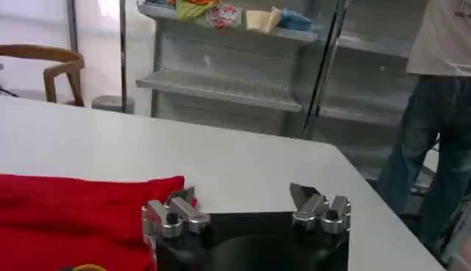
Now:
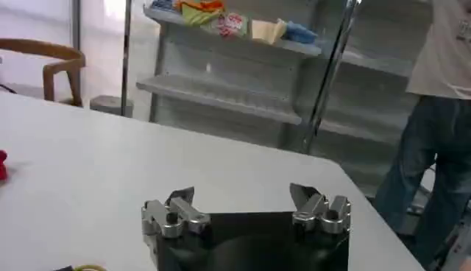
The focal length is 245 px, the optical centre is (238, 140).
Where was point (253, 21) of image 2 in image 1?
[247, 11]
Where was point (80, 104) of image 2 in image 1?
[82, 105]
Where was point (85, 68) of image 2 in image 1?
[84, 70]
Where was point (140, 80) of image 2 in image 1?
[139, 78]
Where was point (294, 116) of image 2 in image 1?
[294, 104]
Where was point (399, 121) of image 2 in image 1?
[399, 103]
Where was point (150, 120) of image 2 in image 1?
[151, 116]
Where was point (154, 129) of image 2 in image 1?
[153, 124]
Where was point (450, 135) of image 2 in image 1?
[451, 113]
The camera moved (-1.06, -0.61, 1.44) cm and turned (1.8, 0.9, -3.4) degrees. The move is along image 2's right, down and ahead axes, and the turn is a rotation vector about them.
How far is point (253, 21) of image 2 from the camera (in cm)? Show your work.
Same point in image 1: (247, 11)
Lens distortion: small
With the camera's turn undone = (247, 11) rotated by (-1.8, -0.9, 3.4) degrees = (250, 21)
Shift in x = 250 - 253 = -3 px, too small to triangulate
Estimated depth ~ 116.7 cm
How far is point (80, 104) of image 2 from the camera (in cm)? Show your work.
Same point in image 1: (82, 105)
Lens distortion: small
With the camera's turn undone = (82, 105) rotated by (-1.8, -0.9, 3.4) degrees = (79, 103)
Shift in x = 79 - 80 = -1 px, too small to triangulate
Estimated depth ~ 158.7 cm
